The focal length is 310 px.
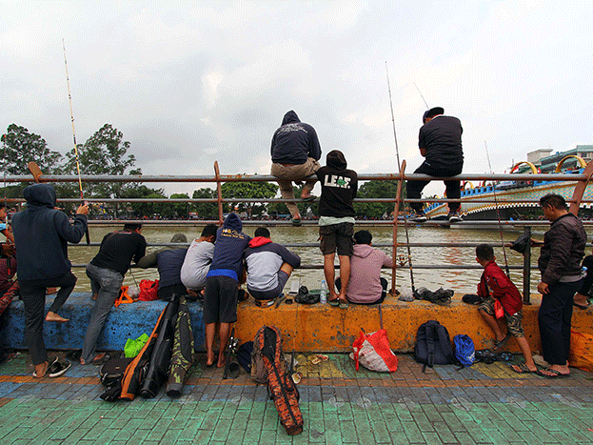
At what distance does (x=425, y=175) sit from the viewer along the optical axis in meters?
4.28

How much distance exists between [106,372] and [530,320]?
16.3 ft

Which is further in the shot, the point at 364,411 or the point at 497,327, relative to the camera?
the point at 497,327

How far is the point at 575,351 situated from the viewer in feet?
11.5

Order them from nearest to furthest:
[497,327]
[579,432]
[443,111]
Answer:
[579,432] < [497,327] < [443,111]

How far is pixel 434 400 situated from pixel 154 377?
9.02ft

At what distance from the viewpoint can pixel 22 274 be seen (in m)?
3.43

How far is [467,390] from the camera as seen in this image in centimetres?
308

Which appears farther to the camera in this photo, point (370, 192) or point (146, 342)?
point (370, 192)

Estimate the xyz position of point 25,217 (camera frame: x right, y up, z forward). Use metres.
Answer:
(-3.01, 0.05, 3.43)

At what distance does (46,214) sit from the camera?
3446mm

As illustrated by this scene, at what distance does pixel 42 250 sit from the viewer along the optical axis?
11.3 ft

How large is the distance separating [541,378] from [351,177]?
3094mm

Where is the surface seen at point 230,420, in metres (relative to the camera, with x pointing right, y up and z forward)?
(-0.57, -1.72, 2.66)

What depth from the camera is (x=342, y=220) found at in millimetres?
3871

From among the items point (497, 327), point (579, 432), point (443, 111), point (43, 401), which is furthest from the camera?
point (443, 111)

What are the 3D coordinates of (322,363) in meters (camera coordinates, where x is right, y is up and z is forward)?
(0.31, -1.66, 3.59)

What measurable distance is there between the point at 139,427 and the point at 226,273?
159cm

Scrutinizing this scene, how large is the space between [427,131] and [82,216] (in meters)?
4.75

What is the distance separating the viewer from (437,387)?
3127 mm

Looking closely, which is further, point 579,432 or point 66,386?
point 66,386

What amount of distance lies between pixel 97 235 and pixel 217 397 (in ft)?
112

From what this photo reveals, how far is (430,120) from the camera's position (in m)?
4.65
